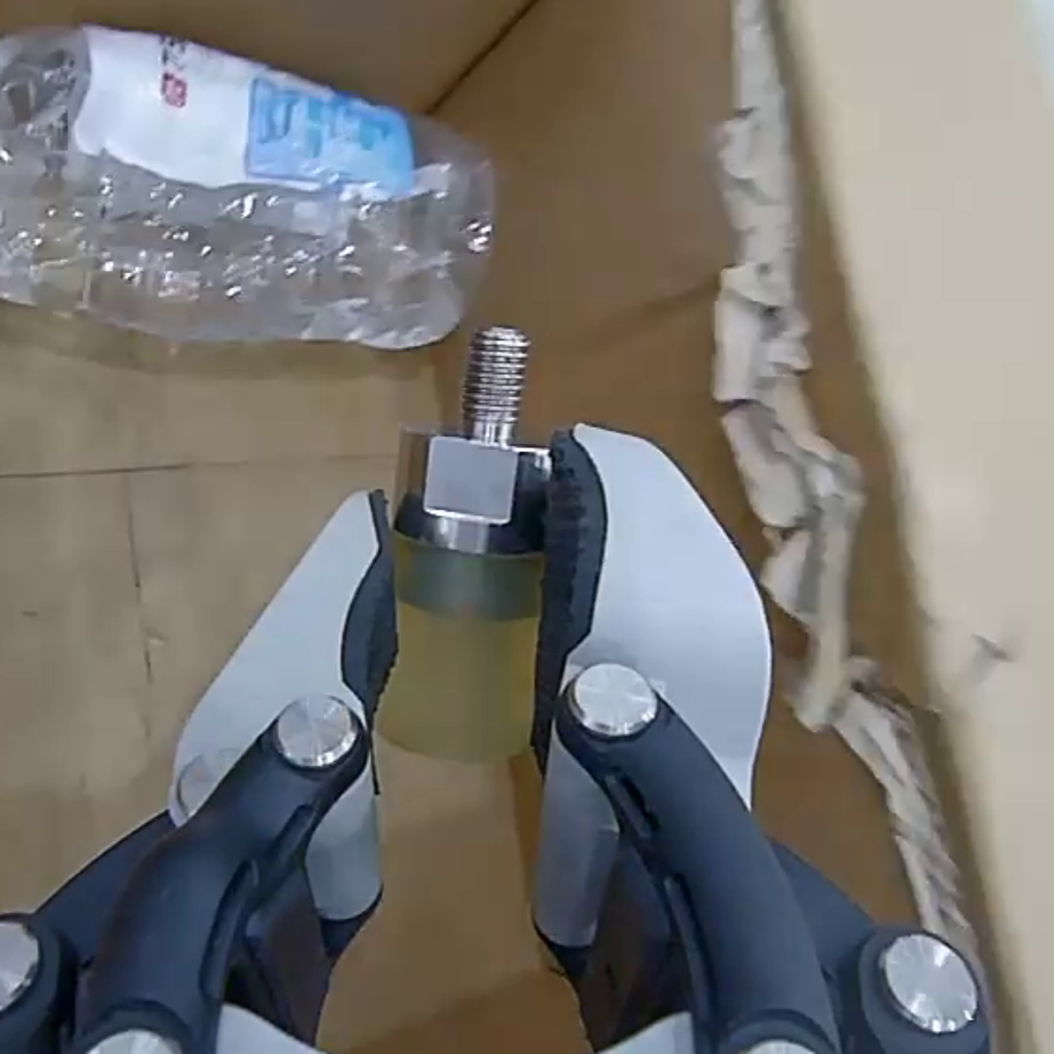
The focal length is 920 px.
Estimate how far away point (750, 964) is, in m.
0.066
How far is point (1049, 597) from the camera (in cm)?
20.5
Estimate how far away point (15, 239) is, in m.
0.230
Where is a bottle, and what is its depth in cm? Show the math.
Pixel: (151, 183)
Edge pixels: (99, 318), (165, 38)
Span in the image = √((165 - 99)² + (318 - 38)²) = 288 px
Actual span ≈ 7.6 cm
Distance from the camera = focal length × actual span / span in the image = 920 × 7.6 / 288 = 24.3 cm
